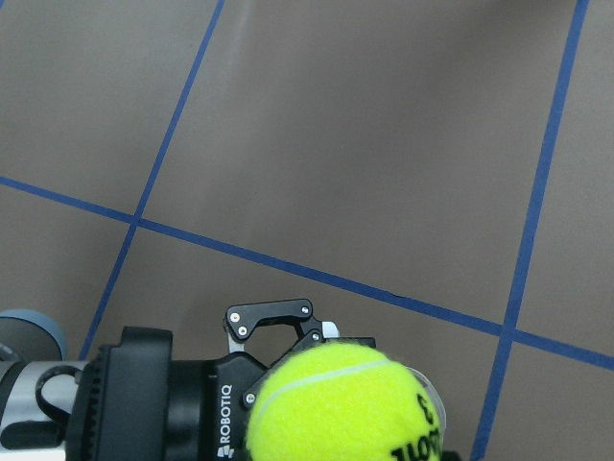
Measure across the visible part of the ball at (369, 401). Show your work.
Real size ≈ 5.2 cm
Edge pixels: (256, 401), (430, 401)
Size in the image = 430 − 256 = 174 px
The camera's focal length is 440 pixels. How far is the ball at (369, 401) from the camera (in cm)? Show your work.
Distance from the camera = focal length × real size ÷ size in the image = 440 × 5.2 ÷ 174 = 13.1 cm
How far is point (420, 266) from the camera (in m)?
0.40
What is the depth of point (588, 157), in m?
0.38
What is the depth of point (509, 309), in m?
0.37
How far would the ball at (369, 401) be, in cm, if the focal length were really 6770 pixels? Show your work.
Distance from the camera = focal length × real size ÷ size in the image = 6770 × 5.2 ÷ 174 = 202.3 cm
